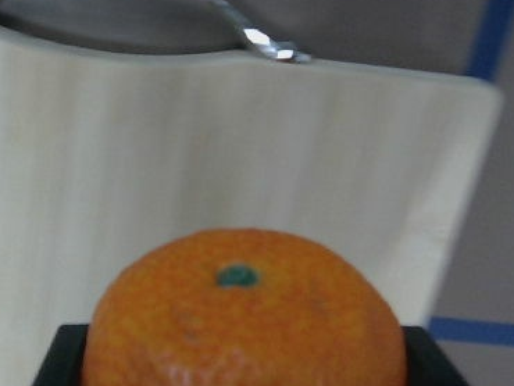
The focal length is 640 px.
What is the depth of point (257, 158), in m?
0.206
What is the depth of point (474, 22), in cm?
19.8
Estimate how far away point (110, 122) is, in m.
0.203
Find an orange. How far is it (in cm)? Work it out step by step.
Position in the image: (243, 349)
Endpoints: (86, 348), (403, 348)
Apparent span = 403 - 86 = 317 px
Physical span ≈ 6.6 cm
Depth = focal length * physical span / apparent span = 640 * 6.6 / 317 = 13.3 cm
